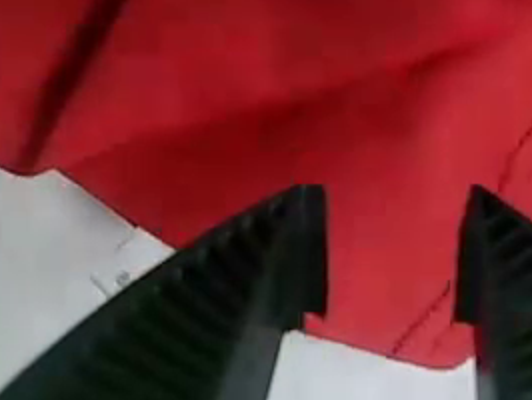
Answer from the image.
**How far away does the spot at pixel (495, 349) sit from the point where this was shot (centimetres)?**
Roughly 10 centimetres.

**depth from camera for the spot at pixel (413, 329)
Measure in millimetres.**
Roughly 202 millimetres.

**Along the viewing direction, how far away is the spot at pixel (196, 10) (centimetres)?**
Roughly 18 centimetres.

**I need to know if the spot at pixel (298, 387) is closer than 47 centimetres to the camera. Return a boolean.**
True

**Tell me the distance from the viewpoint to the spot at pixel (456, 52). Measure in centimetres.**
Roughly 18 centimetres.

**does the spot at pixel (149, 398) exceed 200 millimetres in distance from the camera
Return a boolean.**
False

